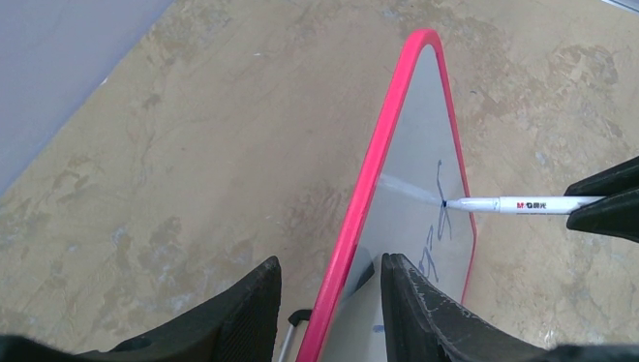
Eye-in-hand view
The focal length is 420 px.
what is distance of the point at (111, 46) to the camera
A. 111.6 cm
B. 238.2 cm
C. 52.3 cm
C.
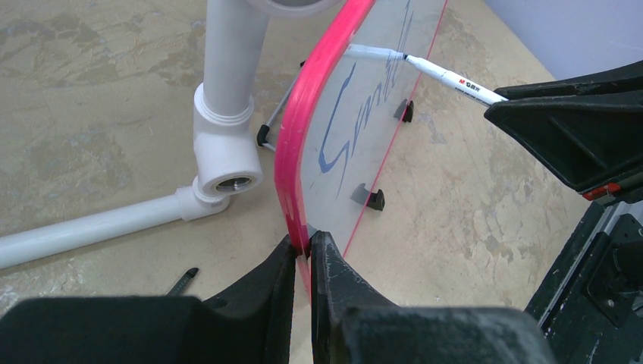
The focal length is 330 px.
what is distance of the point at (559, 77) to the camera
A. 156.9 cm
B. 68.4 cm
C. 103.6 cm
B.
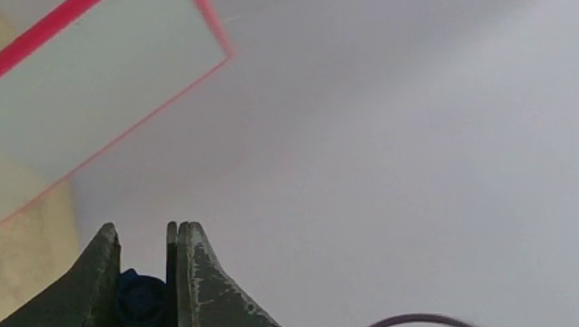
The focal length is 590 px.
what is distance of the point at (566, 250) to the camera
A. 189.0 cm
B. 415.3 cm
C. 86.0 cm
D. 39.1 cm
C.
